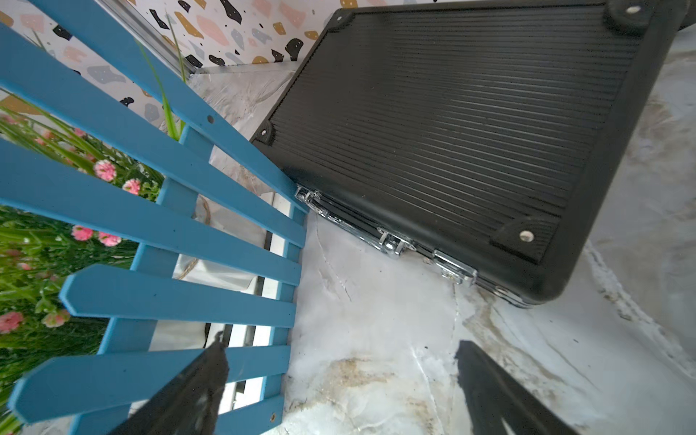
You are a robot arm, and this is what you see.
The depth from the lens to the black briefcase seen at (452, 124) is 0.178 metres.
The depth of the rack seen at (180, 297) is 0.146 metres.
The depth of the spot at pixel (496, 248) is 0.138 metres.
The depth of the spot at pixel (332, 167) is 0.210 metres.
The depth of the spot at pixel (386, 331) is 0.204 metres.
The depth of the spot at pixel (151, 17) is 0.518 metres.
